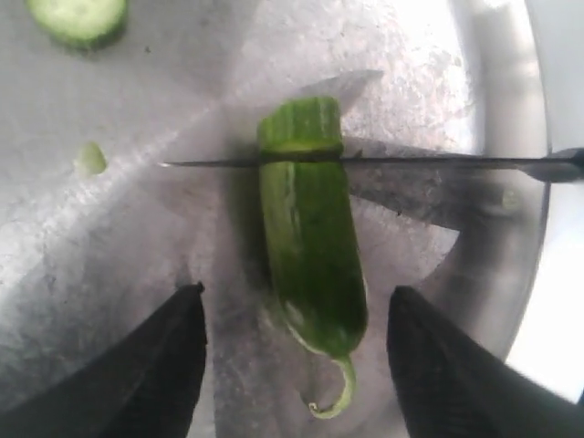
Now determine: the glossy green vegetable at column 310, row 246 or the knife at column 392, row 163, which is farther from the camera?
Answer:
knife
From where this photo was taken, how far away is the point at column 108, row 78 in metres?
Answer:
0.111
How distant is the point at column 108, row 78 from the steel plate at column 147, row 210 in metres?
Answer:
0.034
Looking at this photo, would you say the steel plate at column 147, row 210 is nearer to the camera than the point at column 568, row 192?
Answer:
yep
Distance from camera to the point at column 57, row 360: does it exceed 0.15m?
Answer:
nope
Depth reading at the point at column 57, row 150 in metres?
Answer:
0.105
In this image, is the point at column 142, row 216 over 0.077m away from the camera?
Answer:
yep
